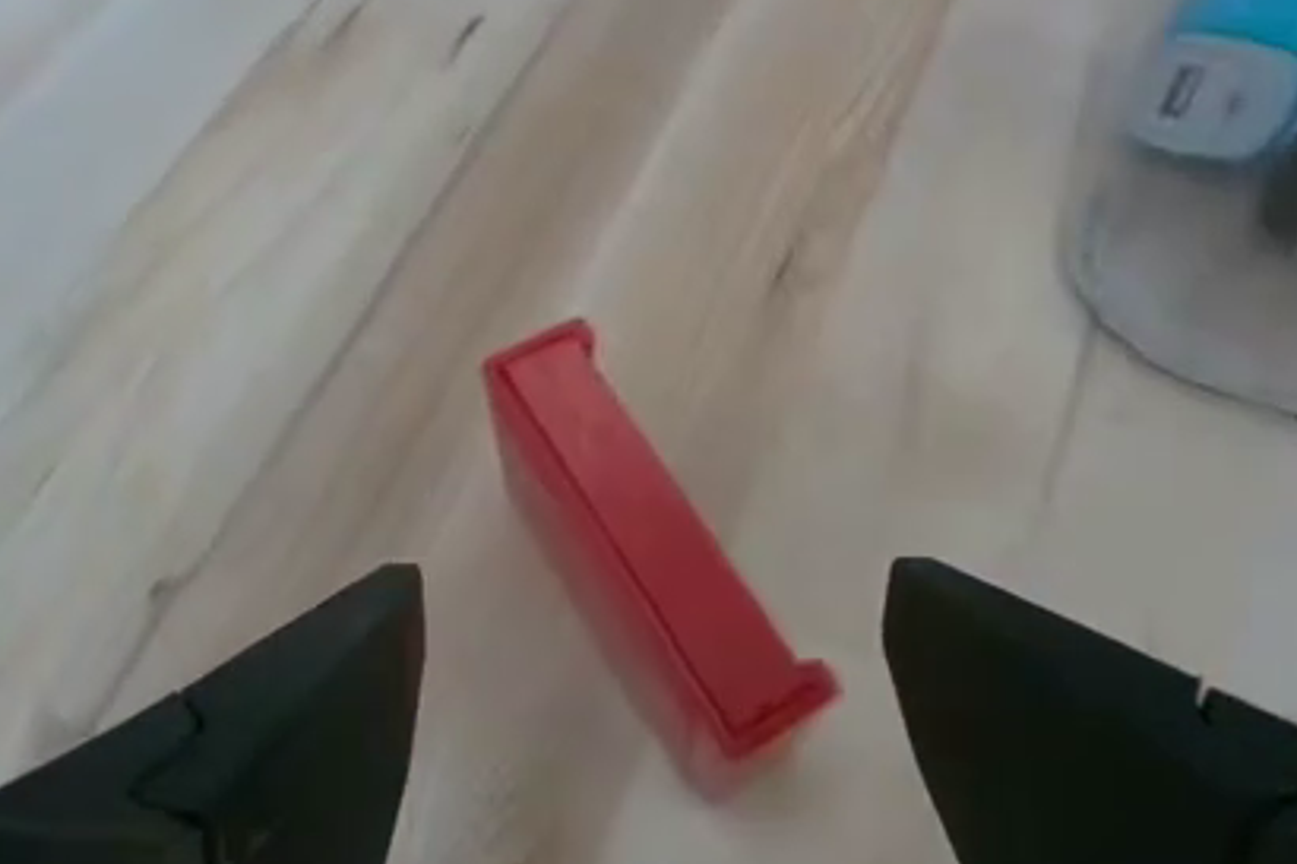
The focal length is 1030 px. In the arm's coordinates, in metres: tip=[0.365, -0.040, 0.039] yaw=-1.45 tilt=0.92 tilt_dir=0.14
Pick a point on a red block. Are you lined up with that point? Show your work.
Red block: pixel (729, 691)
Going straight down, the gripper lands at: (662, 669)
Offset right in the image: about 0.008 m
Offset up in the image: about -0.004 m
Image right, in the arm's axes = (cos(yaw), sin(yaw)) = (cos(-1.45), sin(-1.45)) = (0.121, -0.993)
Image up, in the arm's axes = (-sin(yaw), cos(yaw)) = (0.993, 0.121)
Move = offset right * image right + offset up * image up = 0.008 * (0.121, -0.993) + (-0.004) * (0.993, 0.121) = (-0.003, -0.008) m
New position = tip + move = (0.365, -0.040) + (-0.003, -0.008) = (0.362, -0.048) m
Length of the move = sqrt((-0.003)^2 + (-0.008)^2) = 0.009 m
Lined up (within 0.02 m)? 0.009 < 0.02, so yes
